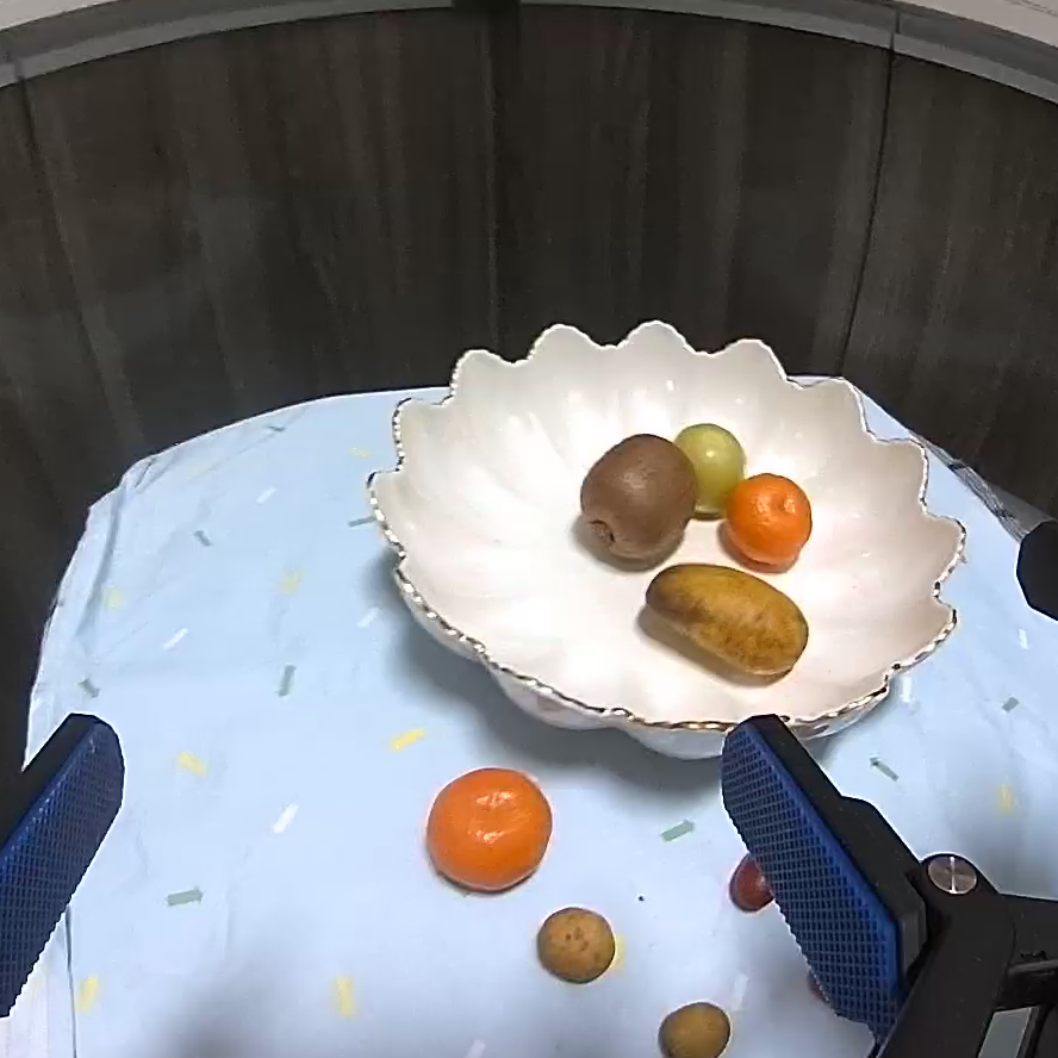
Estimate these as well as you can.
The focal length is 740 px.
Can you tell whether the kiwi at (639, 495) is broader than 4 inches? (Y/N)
N
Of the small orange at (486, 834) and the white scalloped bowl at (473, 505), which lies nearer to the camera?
The small orange
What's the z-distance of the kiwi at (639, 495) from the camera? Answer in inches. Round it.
About 13 inches
